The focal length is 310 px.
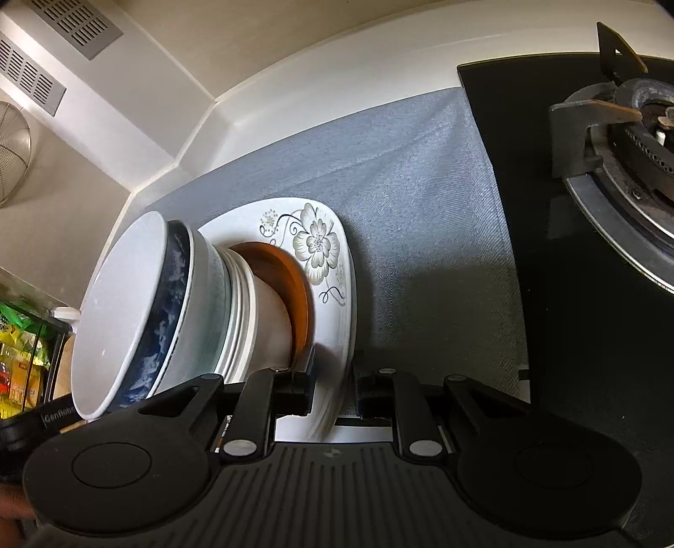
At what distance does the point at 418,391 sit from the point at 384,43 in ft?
1.318

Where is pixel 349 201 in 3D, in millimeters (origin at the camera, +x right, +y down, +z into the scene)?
(12, -60, 231)

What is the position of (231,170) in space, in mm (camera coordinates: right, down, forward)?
(-127, -138, 358)

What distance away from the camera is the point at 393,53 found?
316 millimetres

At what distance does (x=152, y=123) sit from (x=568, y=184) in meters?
0.472

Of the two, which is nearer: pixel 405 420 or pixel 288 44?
pixel 405 420

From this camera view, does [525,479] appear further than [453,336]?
No

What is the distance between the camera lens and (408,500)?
43 mm

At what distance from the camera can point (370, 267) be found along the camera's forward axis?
19.4cm

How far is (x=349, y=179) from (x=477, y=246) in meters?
0.124

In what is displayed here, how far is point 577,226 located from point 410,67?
27.9cm

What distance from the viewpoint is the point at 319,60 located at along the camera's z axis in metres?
0.346

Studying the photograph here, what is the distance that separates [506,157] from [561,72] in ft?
0.482

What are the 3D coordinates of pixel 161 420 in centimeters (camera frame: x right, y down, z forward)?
(-4.1, 3.3, 6.0)

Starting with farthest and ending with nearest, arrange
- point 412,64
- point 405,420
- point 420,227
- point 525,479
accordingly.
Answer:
point 412,64 > point 420,227 > point 405,420 > point 525,479

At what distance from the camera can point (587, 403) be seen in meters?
0.099

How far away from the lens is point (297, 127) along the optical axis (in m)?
0.347

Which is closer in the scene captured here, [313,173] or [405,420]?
[405,420]

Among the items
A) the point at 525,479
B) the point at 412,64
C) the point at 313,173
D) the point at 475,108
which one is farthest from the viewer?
the point at 412,64

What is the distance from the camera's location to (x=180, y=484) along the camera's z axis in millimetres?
43

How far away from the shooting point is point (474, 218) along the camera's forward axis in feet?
0.542

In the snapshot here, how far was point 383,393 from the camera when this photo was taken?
9.1 centimetres

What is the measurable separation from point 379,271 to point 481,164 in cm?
9.7
